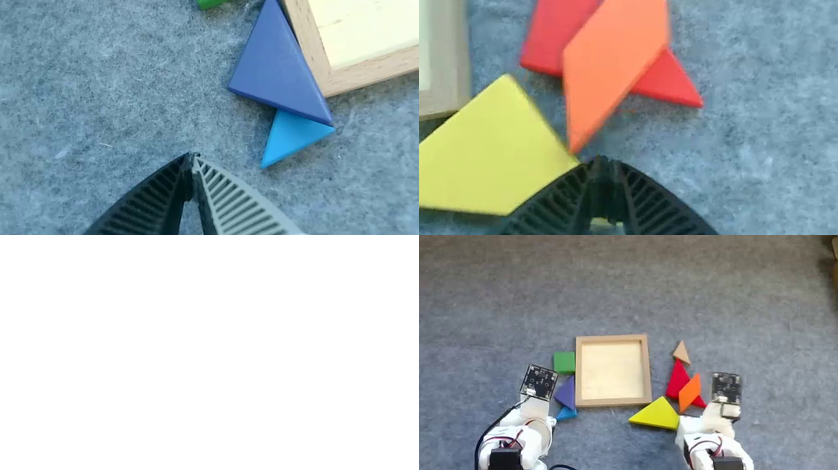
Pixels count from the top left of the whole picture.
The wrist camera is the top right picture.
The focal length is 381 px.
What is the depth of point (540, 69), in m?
0.14
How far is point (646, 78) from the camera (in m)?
0.13
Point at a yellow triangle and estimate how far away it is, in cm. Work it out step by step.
Position in the image: (480, 163)
Opposite edges: (432, 132), (497, 215)
Span in pixels = √((497 − 432)² + (215 − 132)²) = 105 px
True span ≈ 3.8 cm
Distance = focal length × true span ÷ span in pixels = 381 × 3.8 ÷ 105 = 13.8 cm
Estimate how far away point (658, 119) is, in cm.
13.9
